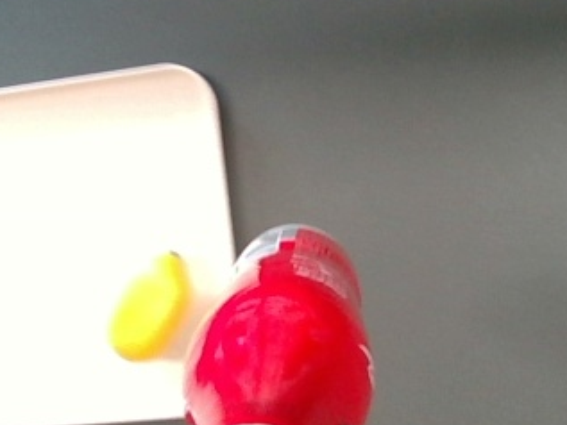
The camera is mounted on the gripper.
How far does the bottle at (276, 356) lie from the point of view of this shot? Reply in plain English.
The depth is 14.7 cm.
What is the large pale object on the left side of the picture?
It is a white or cream-coloured tray with rounded corners.
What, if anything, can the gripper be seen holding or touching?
No gripper fingers are visible, so the photo doesn't show whether it is holding or touching anything.
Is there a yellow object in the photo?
Yes, there is a yellow object in the photo.
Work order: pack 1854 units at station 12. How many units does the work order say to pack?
The work order says to pack 1854 units.
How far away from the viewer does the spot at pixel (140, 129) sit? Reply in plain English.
I'd say 52.2 cm.
